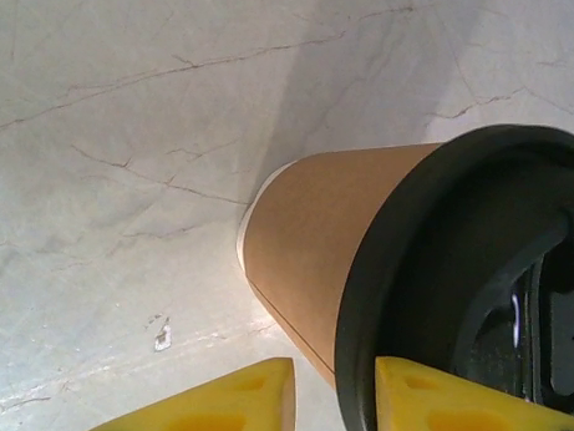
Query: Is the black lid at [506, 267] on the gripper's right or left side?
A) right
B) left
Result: A)
